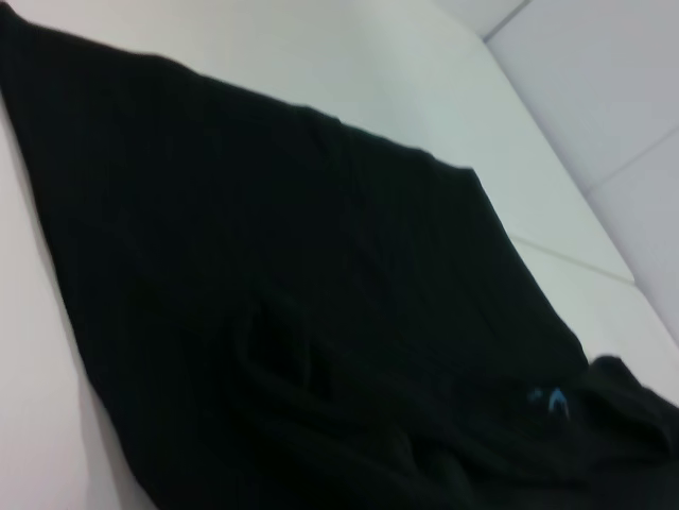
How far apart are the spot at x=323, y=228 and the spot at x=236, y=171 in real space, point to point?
6.7 cm.
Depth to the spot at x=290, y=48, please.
58.1 cm.
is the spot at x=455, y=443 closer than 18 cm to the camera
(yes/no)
No.
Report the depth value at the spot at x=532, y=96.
113.9 cm.
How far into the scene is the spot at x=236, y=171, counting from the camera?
38.8 cm.
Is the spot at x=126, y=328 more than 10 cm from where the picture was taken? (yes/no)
Yes.
